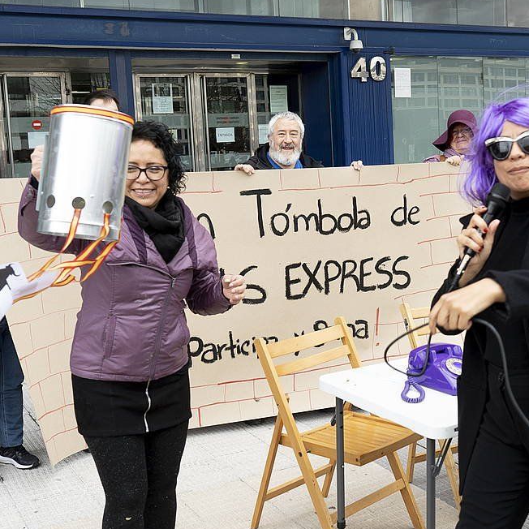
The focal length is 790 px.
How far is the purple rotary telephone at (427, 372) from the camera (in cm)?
293.8
